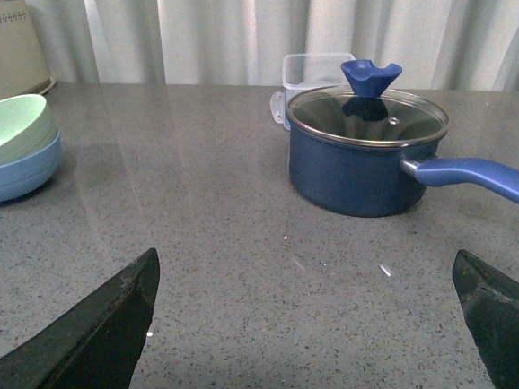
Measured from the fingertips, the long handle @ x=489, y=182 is 224 mm away.
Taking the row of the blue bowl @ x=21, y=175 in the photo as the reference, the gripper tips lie below it.
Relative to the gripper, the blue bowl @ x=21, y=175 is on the left.
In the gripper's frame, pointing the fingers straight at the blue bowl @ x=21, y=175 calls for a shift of 268 mm to the left and 112 mm down.
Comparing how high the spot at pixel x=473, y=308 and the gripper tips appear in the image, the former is lower.
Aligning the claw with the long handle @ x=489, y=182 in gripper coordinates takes 154 mm to the right and 64 mm down.
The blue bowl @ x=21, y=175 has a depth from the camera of 369 mm.
